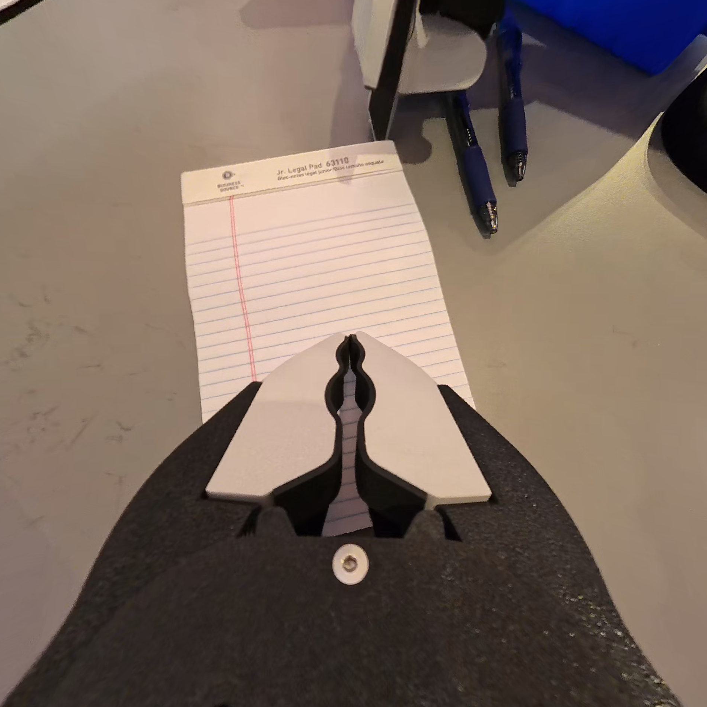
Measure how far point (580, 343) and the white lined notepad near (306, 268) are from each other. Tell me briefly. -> Between point (580, 343) and the white lined notepad near (306, 268), the distance is 5.9 in.
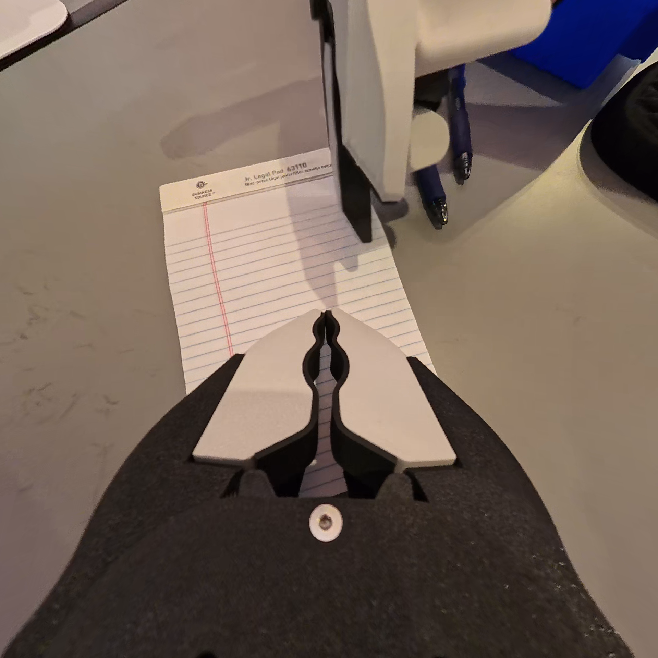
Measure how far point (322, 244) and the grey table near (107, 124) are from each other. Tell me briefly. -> Between point (322, 244) and the grey table near (107, 124), the distance is 7.4 in.
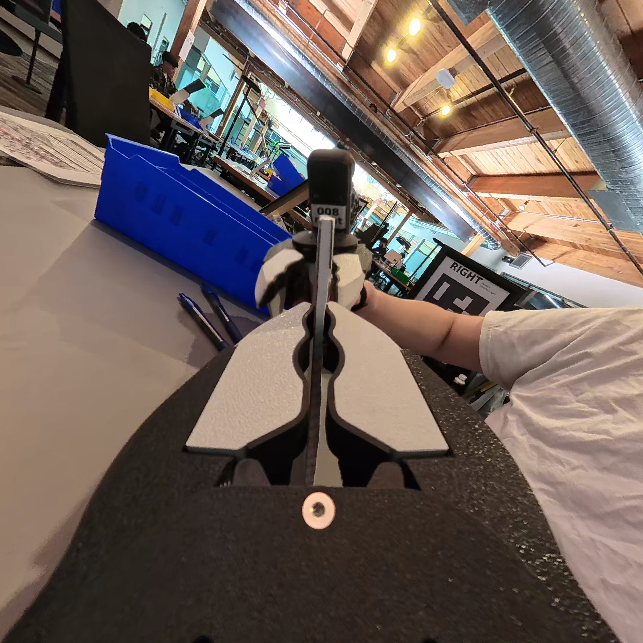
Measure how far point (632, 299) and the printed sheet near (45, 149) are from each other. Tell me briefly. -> Between point (632, 299) and the printed sheet near (45, 149), the distance is 252.9 in.
